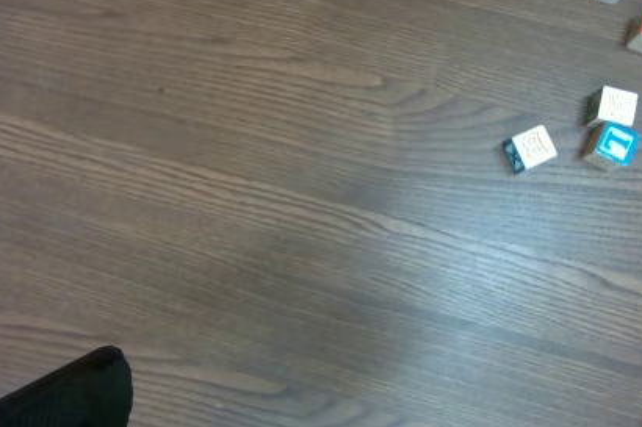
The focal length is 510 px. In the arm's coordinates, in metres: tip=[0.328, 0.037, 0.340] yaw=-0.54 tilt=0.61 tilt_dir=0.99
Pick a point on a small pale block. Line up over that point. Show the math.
Small pale block: at (528, 149)
Spot straight below the gripper: (377, 298)
Error right in the picture: about 0.125 m
Error up in the picture: about 0.125 m
Picture right, in the arm's axes = (cos(yaw), sin(yaw)) = (cos(-0.54), sin(-0.54)) = (0.858, -0.514)
Picture up, in the arm's axes = (-sin(yaw), cos(yaw)) = (0.514, 0.858)
Move = error right * picture right + error up * picture up = 0.125 * (0.858, -0.514) + 0.125 * (0.514, 0.858) = (0.171, 0.043) m
Goal = tip + move = (0.328, 0.037) + (0.171, 0.043) = (0.499, 0.080) m
Distance to move = sqrt(0.171^2 + 0.043^2) = 0.176 m
Already lined up (within 0.02 m)? 0.176 >= 0.02, so no
